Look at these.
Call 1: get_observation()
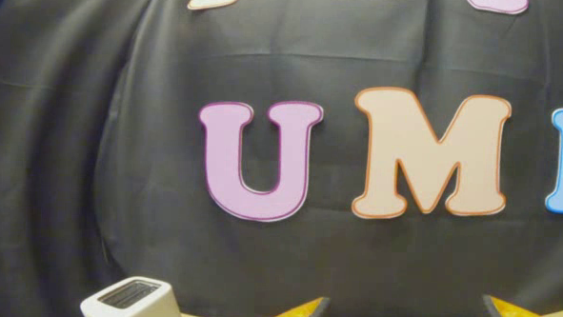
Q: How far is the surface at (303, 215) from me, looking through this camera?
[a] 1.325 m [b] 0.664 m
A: [b] 0.664 m
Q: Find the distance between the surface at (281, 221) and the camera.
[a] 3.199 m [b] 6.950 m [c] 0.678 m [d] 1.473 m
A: [c] 0.678 m
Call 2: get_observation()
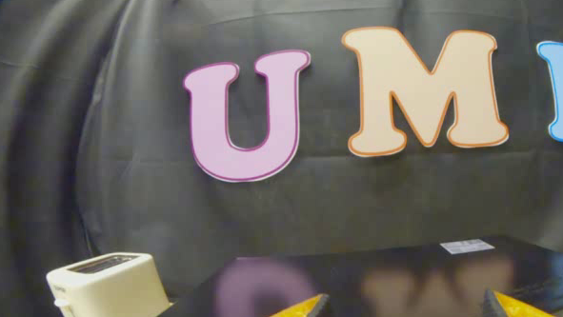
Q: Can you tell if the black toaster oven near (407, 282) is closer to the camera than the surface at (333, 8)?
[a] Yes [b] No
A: [a] Yes
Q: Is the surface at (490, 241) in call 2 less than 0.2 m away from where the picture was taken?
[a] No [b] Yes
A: [a] No
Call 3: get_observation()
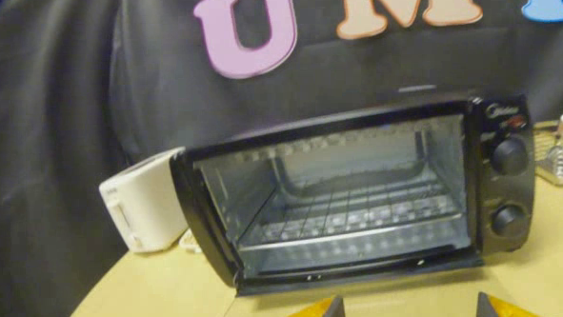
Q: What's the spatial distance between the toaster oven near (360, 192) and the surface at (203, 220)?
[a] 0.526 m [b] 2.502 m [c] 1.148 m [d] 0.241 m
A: [d] 0.241 m
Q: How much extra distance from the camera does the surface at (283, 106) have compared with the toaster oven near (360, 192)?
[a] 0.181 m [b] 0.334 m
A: [b] 0.334 m
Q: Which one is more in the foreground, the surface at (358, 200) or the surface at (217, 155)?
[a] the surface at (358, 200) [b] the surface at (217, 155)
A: [b] the surface at (217, 155)
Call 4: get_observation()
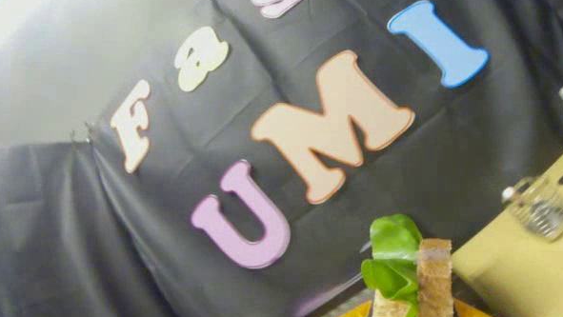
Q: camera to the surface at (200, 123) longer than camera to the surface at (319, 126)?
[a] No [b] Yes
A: [b] Yes
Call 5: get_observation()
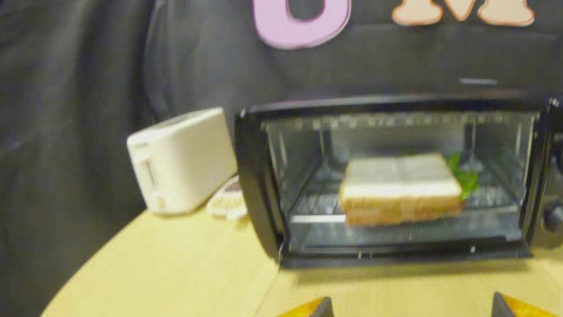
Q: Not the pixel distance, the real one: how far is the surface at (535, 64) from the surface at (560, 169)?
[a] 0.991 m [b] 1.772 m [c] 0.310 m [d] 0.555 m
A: [d] 0.555 m
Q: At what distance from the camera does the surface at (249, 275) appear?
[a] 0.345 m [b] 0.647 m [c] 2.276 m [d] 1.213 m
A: [a] 0.345 m
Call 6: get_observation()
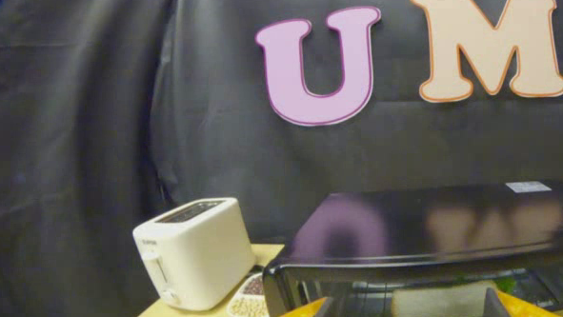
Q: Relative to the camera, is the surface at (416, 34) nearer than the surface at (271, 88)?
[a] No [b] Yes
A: [b] Yes
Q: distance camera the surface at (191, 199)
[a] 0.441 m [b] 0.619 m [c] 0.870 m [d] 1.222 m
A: [c] 0.870 m
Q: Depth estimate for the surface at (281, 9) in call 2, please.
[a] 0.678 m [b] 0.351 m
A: [a] 0.678 m
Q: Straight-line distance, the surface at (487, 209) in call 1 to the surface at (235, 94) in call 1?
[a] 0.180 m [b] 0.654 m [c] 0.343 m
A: [b] 0.654 m
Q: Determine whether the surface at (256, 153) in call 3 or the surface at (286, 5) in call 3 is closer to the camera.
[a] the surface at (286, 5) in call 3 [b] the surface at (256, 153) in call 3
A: [b] the surface at (256, 153) in call 3
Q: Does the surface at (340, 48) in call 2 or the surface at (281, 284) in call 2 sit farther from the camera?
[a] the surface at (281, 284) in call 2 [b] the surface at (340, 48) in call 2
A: [b] the surface at (340, 48) in call 2
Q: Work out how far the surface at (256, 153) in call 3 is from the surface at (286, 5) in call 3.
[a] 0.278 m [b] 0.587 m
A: [b] 0.587 m
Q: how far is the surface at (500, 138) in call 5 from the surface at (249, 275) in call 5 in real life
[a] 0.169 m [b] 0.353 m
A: [b] 0.353 m
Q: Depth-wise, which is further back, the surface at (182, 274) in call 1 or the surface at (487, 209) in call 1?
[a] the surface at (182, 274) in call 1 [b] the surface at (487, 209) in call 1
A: [a] the surface at (182, 274) in call 1
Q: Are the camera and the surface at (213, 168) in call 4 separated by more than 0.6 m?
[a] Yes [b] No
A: [a] Yes
